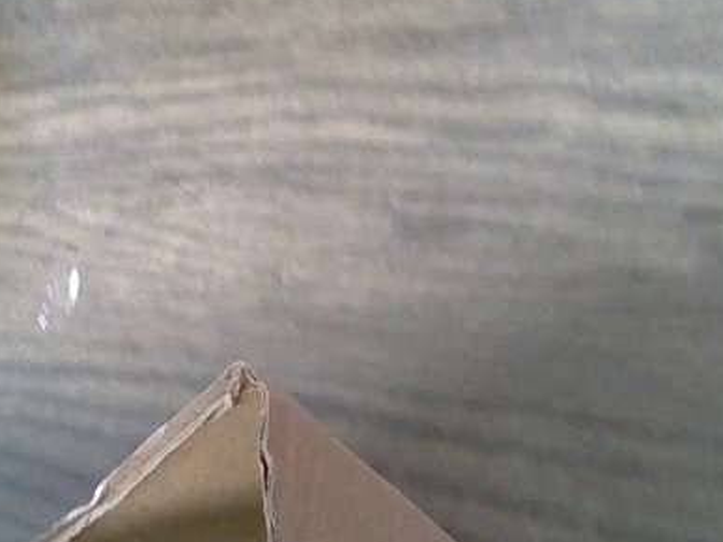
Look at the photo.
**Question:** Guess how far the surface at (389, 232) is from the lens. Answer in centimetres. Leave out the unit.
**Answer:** 21.1

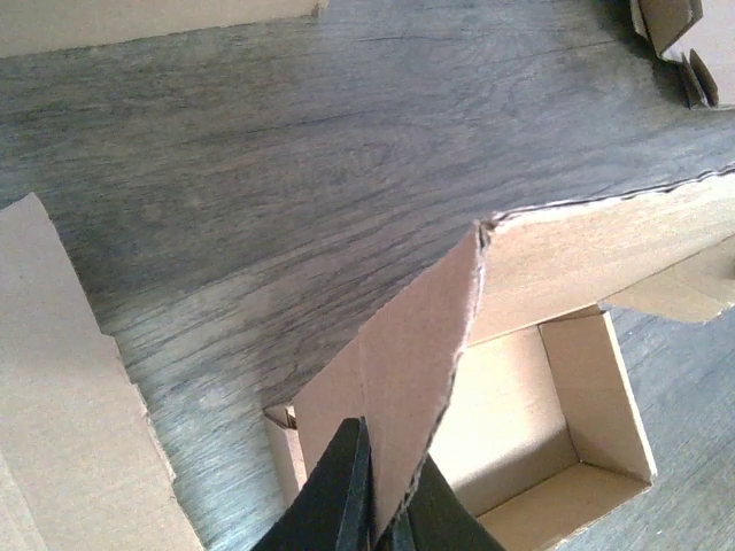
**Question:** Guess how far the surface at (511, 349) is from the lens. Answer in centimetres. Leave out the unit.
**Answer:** 27.4

